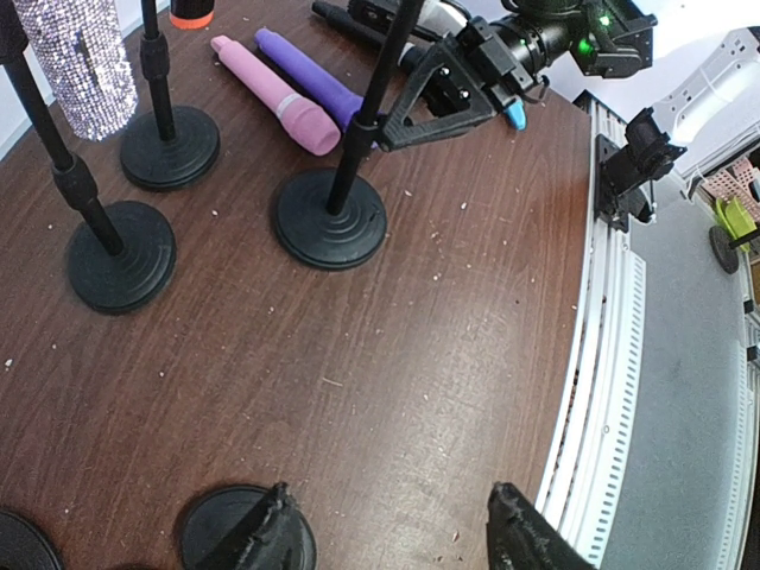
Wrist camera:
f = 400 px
Prompt: to bring the glitter microphone at 93,59 to the purple microphone at 328,92, closer to camera or farther from camera?
Response: Farther

Prompt: With the black stand pole at 170,147 as reference, answer right or left: where is the purple microphone at 328,92 in the image?
Response: Right

Prompt: Tell me: right or left, which direction moves the gripper away from the glitter microphone at 93,59?
Response: Right

Prompt: Look at the pink microphone at 304,119: is the black stand pole at 170,147 to its left or its right in the photo?
Response: Left

